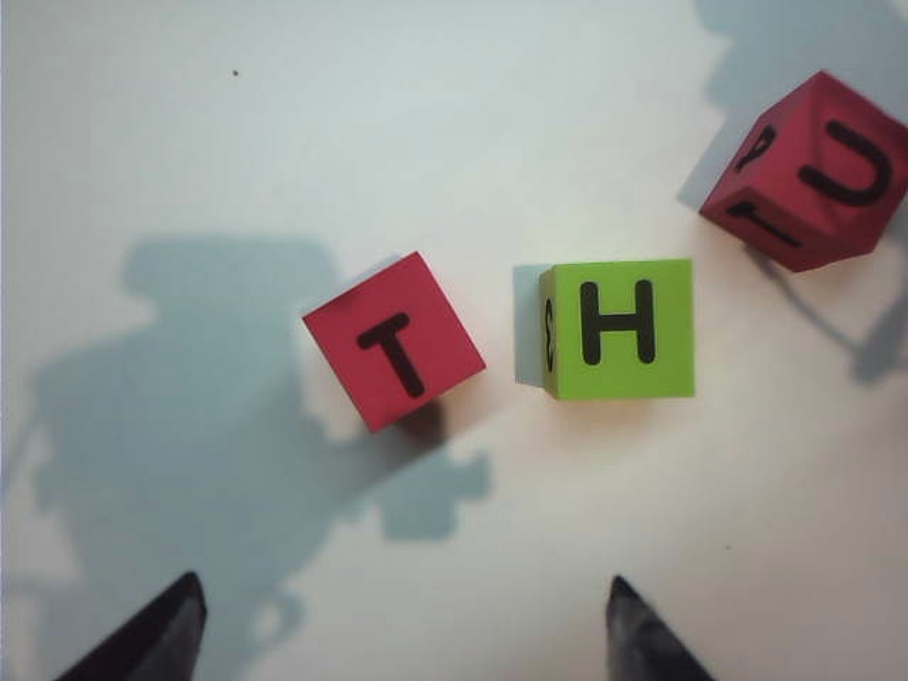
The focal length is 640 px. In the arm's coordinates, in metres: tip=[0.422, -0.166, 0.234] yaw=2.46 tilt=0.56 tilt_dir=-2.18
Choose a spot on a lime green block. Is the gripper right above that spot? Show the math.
Lime green block: at (616, 318)
Where the gripper would land: (463, 450)
Offset right in the picture: about 0.057 m
Offset up in the picture: about 0.055 m
Picture right, in the arm's axes = (cos(yaw), sin(yaw)) = (cos(2.46), sin(2.46)) = (-0.777, 0.630)
Picture up, in the arm's axes = (-sin(yaw), cos(yaw)) = (-0.630, -0.777)
Move = offset right * picture right + offset up * picture up = 0.057 * (-0.777, 0.630) + 0.055 * (-0.630, -0.777) = (-0.079, -0.007) m
New position = tip + move = (0.422, -0.166) + (-0.079, -0.007) = (0.343, -0.173) m
Length of the move = sqrt((-0.079)^2 + (-0.007)^2) = 0.079 m
Lined up (within 0.02 m)? 0.079 >= 0.02, so no
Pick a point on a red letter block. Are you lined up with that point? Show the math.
Red letter block: at (812, 190)
Where the gripper would land: (463, 450)
Offset right in the picture: about 0.127 m
Offset up in the picture: about 0.103 m
Picture right, in the arm's axes = (cos(yaw), sin(yaw)) = (cos(2.46), sin(2.46)) = (-0.777, 0.630)
Picture up, in the arm's axes = (-sin(yaw), cos(yaw)) = (-0.630, -0.777)
Move = offset right * picture right + offset up * picture up = 0.127 * (-0.777, 0.630) + 0.103 * (-0.630, -0.777) = (-0.164, 0.000) m
New position = tip + move = (0.422, -0.166) + (-0.164, 0.000) = (0.258, -0.166) m
Length of the move = sqrt((-0.164)^2 + 0.000^2) = 0.164 m
Lined up (within 0.02 m)? 0.164 >= 0.02, so no
